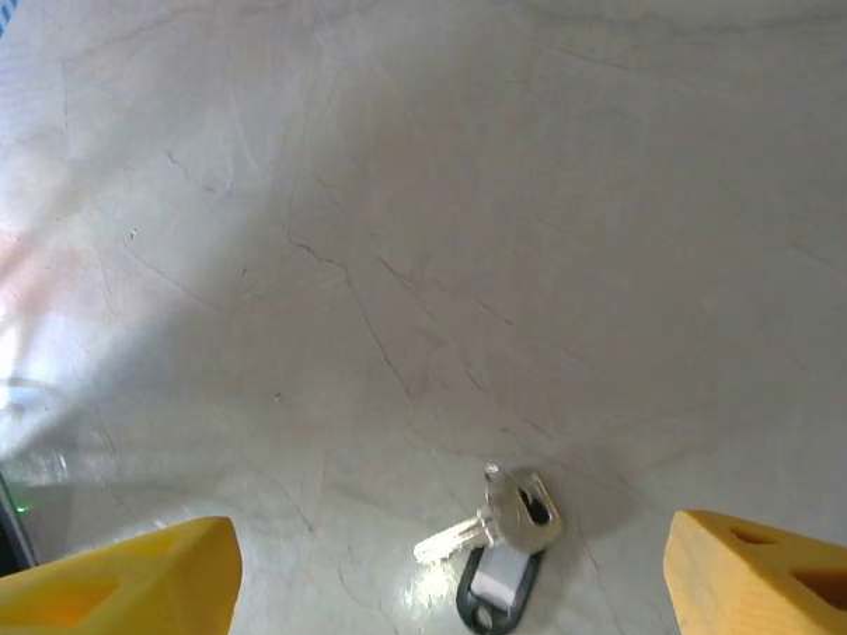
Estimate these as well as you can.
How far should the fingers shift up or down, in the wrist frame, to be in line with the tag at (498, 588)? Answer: Down 7.6 centimetres.
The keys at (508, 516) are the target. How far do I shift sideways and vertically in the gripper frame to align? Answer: Right 1.9 centimetres; down 5.4 centimetres.
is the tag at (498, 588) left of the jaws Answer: No.
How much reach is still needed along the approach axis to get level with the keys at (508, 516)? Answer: Approximately 6.3 centimetres.
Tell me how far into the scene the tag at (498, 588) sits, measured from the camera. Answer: Approximately 17.5 centimetres.
